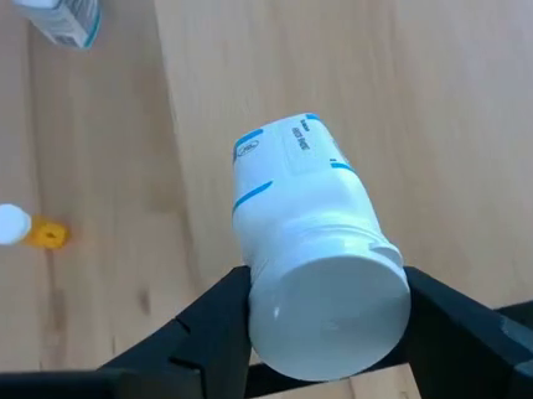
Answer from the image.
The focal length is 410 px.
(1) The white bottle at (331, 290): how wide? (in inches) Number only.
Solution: 1.5
